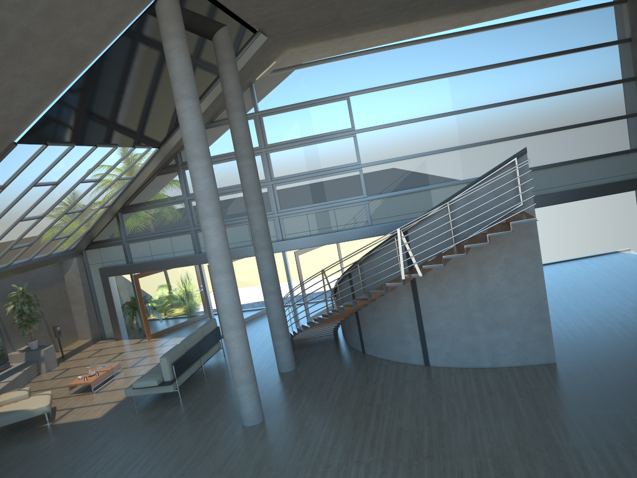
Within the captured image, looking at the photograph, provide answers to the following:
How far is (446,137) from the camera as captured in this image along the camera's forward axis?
561 inches

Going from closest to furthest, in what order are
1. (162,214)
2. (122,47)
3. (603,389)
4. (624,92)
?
(603,389), (122,47), (624,92), (162,214)

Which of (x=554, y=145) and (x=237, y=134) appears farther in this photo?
(x=554, y=145)

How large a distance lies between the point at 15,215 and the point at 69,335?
711 centimetres

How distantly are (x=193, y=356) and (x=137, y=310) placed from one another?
6.79 m

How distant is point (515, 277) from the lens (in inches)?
362

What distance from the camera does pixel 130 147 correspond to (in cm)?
1263

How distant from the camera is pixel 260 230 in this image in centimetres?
1097

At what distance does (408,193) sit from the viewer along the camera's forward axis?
570 inches

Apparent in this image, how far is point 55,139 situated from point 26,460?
5.56 m

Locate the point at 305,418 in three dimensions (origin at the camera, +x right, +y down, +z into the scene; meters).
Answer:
(-0.21, 2.90, 8.93)

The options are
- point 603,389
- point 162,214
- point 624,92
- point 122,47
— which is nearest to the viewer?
point 603,389

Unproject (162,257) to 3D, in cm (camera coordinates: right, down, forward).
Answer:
(-458, 56, 1615)

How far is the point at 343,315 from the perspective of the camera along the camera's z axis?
10.9 m

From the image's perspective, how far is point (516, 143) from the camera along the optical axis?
14.3m

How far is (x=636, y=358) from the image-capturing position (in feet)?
29.1

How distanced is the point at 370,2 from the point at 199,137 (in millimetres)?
5279

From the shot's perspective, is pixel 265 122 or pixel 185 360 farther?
pixel 265 122

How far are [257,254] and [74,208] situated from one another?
551cm

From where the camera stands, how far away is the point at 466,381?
922 cm

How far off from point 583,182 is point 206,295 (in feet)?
34.9

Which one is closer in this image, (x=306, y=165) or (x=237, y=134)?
(x=237, y=134)

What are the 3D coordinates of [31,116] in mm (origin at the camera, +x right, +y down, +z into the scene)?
(-4568, -1955, 8777)
